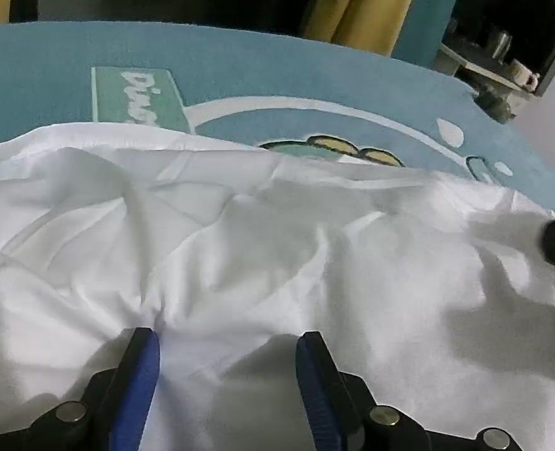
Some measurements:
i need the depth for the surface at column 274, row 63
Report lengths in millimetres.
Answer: Estimated at 317 millimetres.
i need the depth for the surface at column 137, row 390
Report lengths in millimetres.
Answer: Estimated at 84 millimetres.
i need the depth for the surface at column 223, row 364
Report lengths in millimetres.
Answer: Estimated at 116 millimetres.
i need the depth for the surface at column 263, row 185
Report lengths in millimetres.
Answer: Estimated at 179 millimetres.
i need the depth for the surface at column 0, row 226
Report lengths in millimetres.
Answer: Estimated at 120 millimetres.
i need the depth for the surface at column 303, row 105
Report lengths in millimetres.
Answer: Estimated at 273 millimetres.
